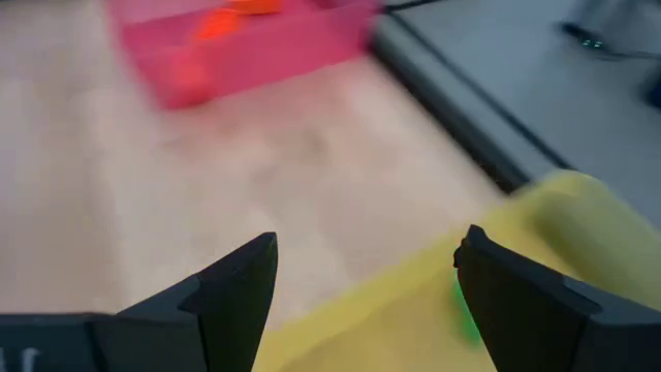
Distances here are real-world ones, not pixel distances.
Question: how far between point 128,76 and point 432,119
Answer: 12.0in.

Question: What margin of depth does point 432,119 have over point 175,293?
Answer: 10.3in.

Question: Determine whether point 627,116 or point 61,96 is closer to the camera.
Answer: Point 61,96.

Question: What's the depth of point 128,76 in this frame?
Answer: 13.0in.

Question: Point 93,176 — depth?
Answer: 10.4in.

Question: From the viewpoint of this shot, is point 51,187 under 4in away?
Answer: No.

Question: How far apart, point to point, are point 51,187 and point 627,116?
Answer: 89.5in.

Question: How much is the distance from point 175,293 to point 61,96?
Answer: 13.6in.

